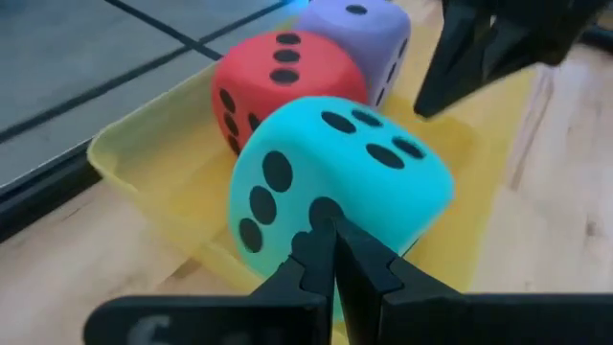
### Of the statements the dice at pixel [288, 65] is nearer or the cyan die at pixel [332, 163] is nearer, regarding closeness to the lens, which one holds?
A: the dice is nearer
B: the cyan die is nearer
B

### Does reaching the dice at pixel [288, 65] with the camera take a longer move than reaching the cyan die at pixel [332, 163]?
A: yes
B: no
A

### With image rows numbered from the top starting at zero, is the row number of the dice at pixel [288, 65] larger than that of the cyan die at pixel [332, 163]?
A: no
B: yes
A

